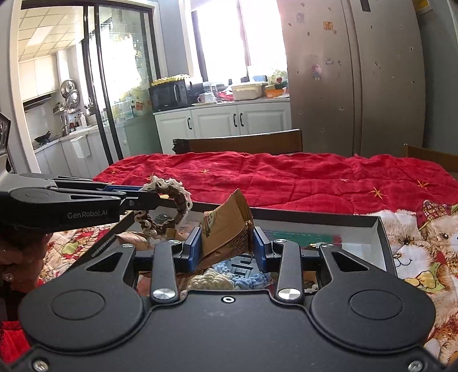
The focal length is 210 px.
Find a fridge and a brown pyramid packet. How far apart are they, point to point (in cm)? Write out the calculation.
Fridge: at (355, 54), depth ≈ 89.9 cm
Brown pyramid packet: at (226, 226), depth ≈ 12.8 cm
Gap across the image ≈ 104.1 cm
Depth gap = 89.9 − 12.8 = 77.1 cm
Distance = √(gap across the image² + depth gap²) = √(104.1² + 77.1²) = 129.5 cm
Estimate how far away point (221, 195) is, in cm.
37.2
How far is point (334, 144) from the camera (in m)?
1.177
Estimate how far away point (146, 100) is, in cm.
208.6
